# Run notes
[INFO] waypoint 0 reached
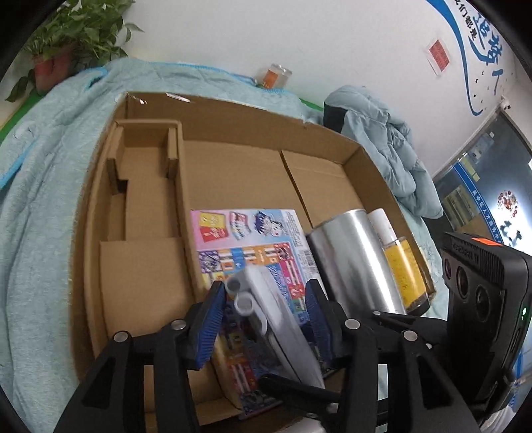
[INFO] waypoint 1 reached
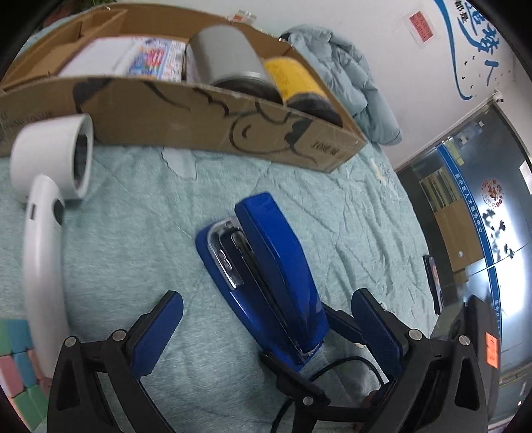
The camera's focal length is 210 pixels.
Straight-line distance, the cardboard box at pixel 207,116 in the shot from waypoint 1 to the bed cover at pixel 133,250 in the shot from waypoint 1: 127 millimetres.
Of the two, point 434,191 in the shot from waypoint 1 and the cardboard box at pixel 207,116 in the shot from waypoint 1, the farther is point 434,191 in the shot from waypoint 1.
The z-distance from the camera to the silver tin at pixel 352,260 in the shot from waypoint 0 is 215 millimetres.
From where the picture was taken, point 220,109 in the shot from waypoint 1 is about 152 millimetres away.
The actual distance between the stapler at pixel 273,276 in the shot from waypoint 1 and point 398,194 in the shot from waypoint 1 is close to 579 millimetres.
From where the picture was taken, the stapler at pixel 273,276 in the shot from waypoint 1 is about 133 millimetres away.
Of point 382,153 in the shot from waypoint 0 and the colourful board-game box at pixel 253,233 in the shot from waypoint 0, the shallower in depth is the colourful board-game box at pixel 253,233 in the shot from waypoint 0.
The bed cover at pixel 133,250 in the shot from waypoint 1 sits 127 millimetres from the camera.
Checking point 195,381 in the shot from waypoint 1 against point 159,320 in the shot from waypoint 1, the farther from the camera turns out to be point 195,381 in the shot from waypoint 1.
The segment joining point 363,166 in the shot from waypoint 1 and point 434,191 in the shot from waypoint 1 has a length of 2555 millimetres.
